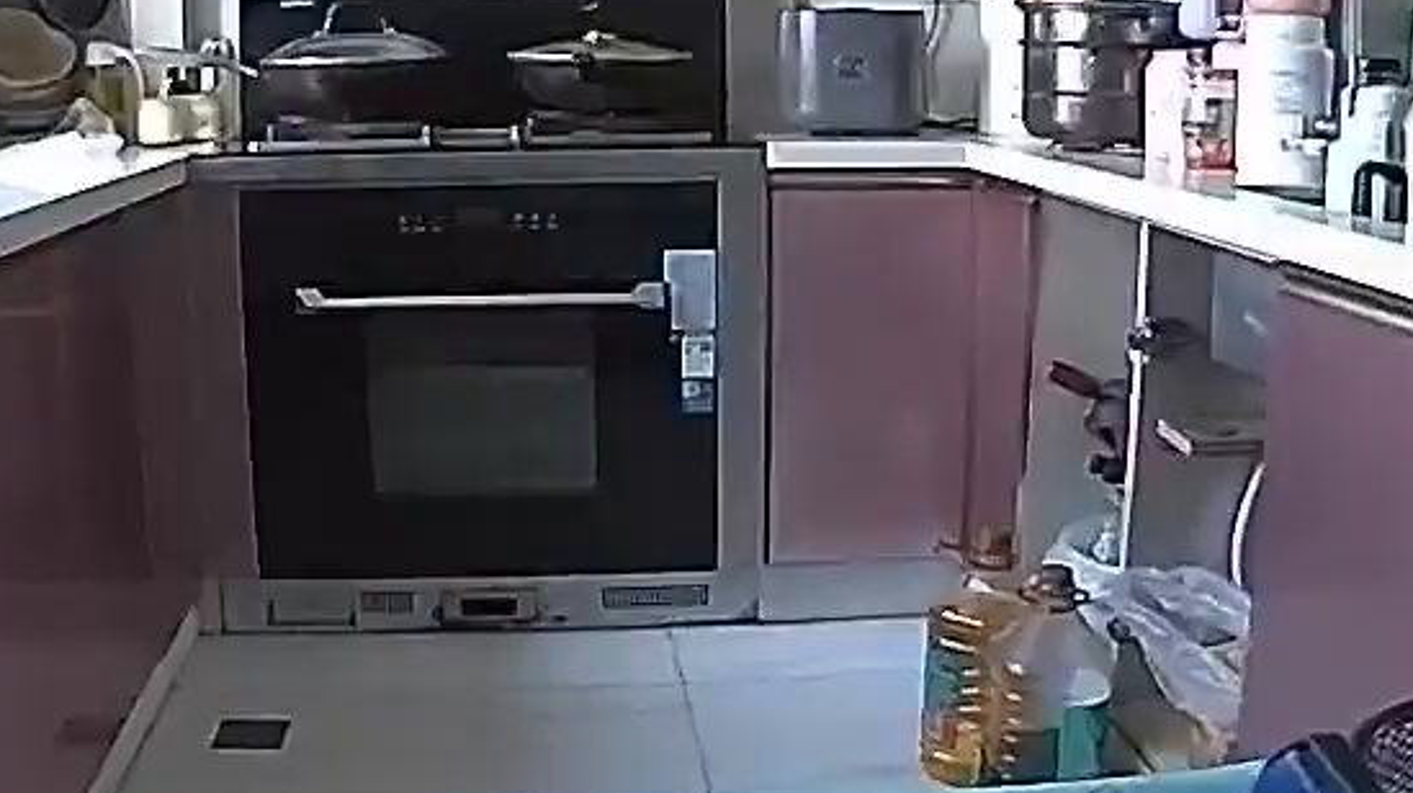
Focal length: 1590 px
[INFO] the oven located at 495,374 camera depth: 247.2 centimeters
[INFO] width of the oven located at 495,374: 80.1 centimeters
